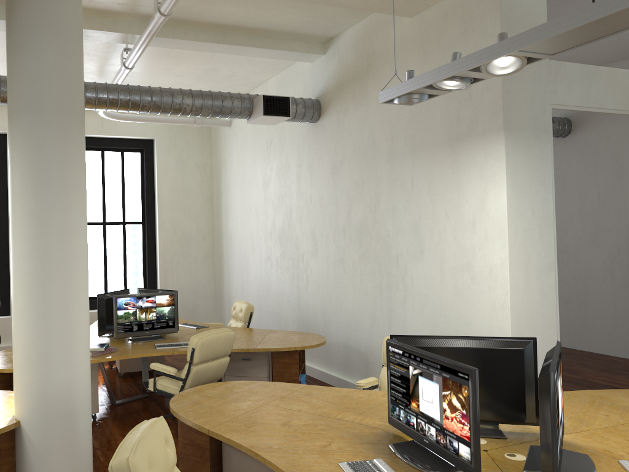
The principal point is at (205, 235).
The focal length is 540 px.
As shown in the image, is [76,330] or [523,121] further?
[523,121]

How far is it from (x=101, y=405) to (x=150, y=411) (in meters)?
0.66

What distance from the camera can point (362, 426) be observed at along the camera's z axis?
334cm

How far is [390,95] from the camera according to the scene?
3.91m

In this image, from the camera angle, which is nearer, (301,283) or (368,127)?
(368,127)

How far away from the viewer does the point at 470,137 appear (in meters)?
4.92

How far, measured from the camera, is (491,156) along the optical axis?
4.71m

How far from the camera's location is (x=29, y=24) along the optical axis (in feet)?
11.7

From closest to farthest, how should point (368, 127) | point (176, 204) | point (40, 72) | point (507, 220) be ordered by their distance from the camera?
point (40, 72), point (507, 220), point (368, 127), point (176, 204)

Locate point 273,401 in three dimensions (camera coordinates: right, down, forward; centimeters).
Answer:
(49, 118, 391)

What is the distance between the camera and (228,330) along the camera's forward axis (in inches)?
218

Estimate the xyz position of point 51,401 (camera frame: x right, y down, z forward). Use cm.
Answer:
(-101, 108, 356)

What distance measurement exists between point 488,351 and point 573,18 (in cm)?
181

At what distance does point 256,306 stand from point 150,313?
10.2ft

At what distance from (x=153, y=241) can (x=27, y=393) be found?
7.32 metres

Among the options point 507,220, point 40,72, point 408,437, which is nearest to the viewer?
point 408,437

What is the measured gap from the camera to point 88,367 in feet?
12.4

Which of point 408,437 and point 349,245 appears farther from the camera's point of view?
point 349,245

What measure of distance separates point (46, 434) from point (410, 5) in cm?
496

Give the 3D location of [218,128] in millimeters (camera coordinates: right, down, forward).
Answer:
(249, -2120, 10711)

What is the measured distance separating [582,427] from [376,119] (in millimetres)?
3822

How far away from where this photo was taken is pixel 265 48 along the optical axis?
6.81 m

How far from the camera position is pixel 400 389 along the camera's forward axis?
3083 millimetres
